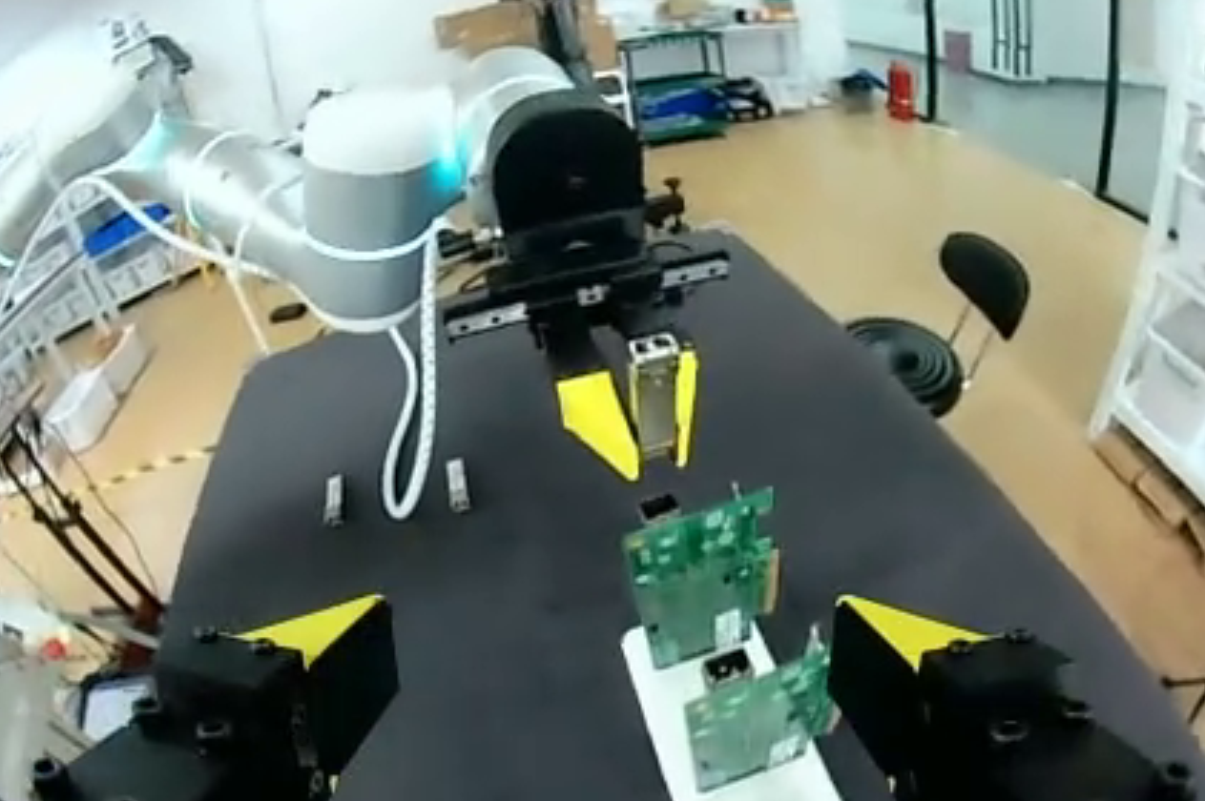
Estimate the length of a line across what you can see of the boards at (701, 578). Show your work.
Physical span ~ 7.0 cm
Opposite edges: (632, 602), (776, 554)
Apparent span = sqrt((776 - 632)**2 + (602 - 554)**2) = 152 px
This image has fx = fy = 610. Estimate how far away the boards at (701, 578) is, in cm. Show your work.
Distance from the camera = focal length * physical span / apparent span = 610 * 7.0 / 152 = 28.1 cm
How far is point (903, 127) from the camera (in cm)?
347.1
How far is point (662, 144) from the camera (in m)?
3.562
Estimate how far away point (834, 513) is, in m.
0.404
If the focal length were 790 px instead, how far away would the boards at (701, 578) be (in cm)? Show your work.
Distance from the camera = focal length * physical span / apparent span = 790 * 7.0 / 152 = 36.4 cm
